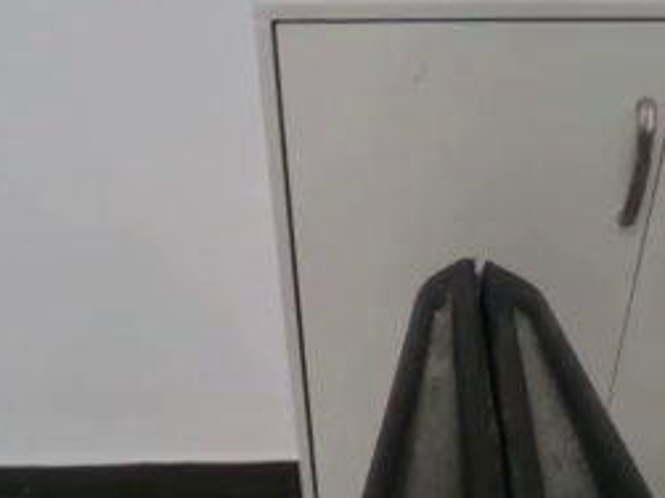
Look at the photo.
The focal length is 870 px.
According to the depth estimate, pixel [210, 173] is 0.866 m from the camera.
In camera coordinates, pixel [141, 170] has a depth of 0.866 m.
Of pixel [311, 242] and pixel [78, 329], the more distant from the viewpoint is pixel [78, 329].
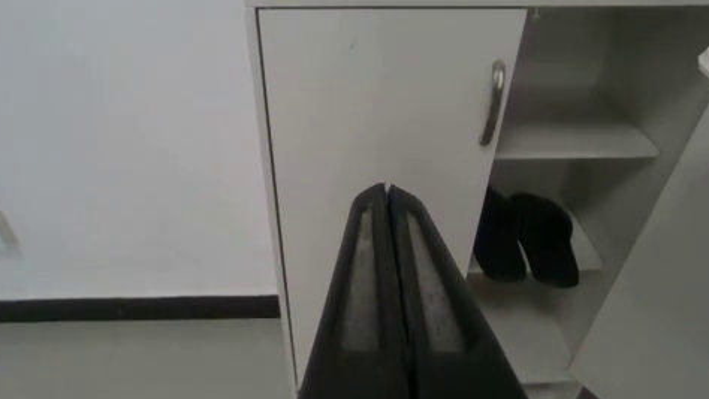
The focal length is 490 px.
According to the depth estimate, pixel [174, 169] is 0.831 m from the camera.
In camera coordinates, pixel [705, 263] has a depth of 0.581 m.
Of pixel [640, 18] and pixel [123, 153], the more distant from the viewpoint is pixel [123, 153].
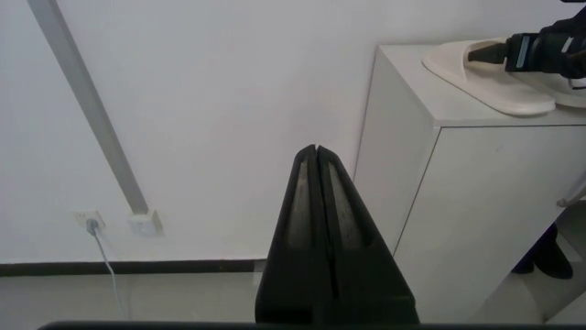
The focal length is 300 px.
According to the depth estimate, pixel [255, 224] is 0.852 m from the camera.
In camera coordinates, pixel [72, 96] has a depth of 0.579 m.
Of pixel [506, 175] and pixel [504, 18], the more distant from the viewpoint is pixel [504, 18].
